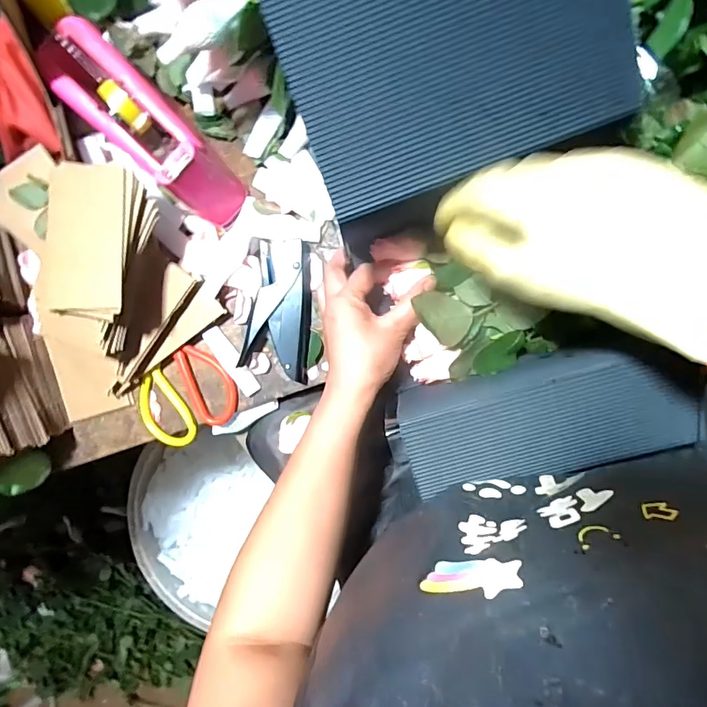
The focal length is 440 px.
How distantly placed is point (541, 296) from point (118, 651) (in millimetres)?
1729

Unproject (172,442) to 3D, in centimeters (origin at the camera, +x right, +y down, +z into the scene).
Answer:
(-20.6, 10.2, 50.6)

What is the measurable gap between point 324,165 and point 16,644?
1.96 meters

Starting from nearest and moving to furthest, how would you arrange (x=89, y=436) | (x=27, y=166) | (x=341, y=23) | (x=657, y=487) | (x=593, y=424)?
(x=657, y=487), (x=341, y=23), (x=593, y=424), (x=27, y=166), (x=89, y=436)

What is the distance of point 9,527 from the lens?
4.354 feet

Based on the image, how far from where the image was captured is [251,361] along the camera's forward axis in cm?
50.9

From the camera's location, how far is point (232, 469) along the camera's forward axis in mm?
1009

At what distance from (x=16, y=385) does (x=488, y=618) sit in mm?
521

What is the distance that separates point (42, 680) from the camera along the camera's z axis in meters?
1.42

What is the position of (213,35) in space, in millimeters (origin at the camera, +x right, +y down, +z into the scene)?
(-113, -257, 361)

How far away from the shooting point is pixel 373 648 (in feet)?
0.68

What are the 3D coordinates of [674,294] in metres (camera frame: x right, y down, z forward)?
(0.163, -0.030, 0.227)

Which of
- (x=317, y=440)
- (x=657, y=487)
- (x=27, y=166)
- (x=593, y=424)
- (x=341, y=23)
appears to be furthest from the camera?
(x=27, y=166)

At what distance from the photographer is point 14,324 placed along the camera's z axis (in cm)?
49.5

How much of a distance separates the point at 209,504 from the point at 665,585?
990 mm

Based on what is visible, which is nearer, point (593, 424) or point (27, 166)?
point (593, 424)

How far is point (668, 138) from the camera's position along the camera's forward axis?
39.1 centimetres

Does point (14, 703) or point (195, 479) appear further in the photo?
point (14, 703)

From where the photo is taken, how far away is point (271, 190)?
1.624 ft

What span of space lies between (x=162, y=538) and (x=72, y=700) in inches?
41.25

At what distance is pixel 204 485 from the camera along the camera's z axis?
39.47 inches

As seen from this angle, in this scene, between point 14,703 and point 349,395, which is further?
point 14,703

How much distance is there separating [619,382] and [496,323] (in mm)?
115
